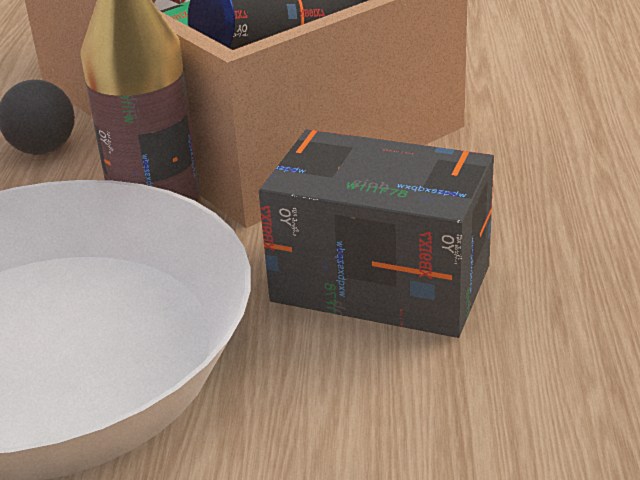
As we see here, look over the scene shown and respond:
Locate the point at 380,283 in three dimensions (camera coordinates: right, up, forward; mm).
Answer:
(34, -24, 614)

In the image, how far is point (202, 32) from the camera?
2.436 ft

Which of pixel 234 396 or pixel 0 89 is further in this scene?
pixel 0 89

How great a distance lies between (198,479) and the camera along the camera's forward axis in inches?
21.22

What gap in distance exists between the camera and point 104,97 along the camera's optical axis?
25.91 inches

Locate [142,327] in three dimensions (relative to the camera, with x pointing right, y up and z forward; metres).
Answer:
(-0.103, -0.051, 0.634)

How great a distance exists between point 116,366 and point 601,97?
445mm

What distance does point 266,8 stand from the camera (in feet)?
2.419

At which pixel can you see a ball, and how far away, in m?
(36, 117), 0.780 m

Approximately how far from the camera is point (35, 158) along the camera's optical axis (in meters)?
0.812

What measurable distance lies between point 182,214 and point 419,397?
192mm

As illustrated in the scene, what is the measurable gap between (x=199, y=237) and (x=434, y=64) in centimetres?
22.4

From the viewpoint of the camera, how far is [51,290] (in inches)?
26.31

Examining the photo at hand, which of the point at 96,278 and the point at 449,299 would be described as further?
the point at 96,278

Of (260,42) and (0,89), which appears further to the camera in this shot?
(0,89)

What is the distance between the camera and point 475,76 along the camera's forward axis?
34.82 inches

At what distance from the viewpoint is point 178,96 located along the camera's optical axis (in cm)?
67.3

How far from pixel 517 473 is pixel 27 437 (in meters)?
0.250
